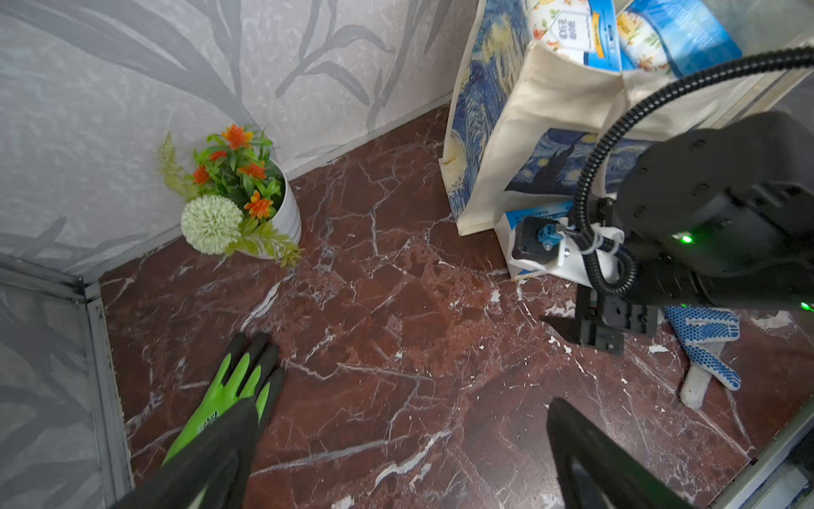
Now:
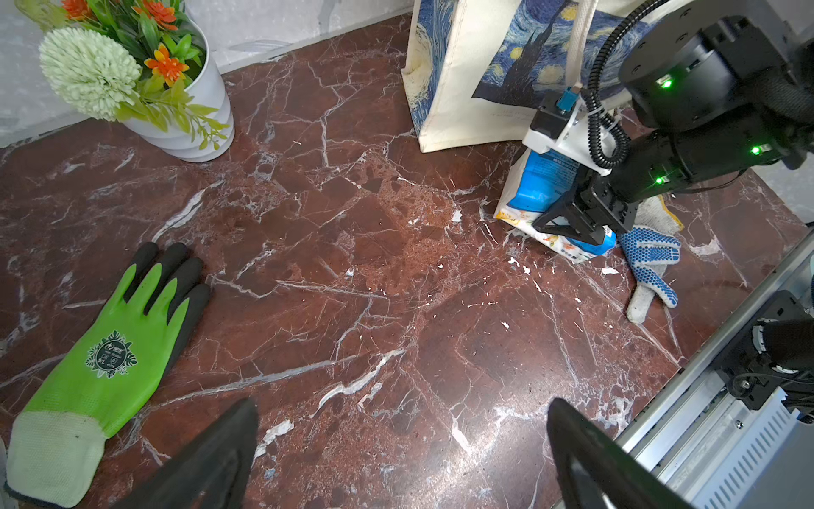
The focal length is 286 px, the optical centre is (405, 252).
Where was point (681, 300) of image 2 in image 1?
[745, 382]
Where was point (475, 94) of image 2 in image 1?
[507, 188]
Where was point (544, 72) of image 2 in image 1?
[571, 174]
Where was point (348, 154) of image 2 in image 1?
[395, 242]
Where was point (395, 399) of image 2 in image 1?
[444, 481]
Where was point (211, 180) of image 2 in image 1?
[284, 273]
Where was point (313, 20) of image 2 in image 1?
[362, 124]
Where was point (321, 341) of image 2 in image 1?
[375, 421]
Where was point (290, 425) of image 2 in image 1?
[351, 501]
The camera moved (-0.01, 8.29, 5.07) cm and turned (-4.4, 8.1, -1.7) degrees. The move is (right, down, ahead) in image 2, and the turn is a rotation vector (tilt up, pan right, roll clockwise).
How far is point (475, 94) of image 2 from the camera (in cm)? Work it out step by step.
In image 1: (507, 188)
Lens distortion: small, but non-square pixels can throw off triangulation
Depth by eye ≈ 39.1 cm
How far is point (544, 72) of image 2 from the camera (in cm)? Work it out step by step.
In image 1: (571, 174)
Lens distortion: small, but non-square pixels can throw off triangulation
Depth by eye ≈ 34.9 cm
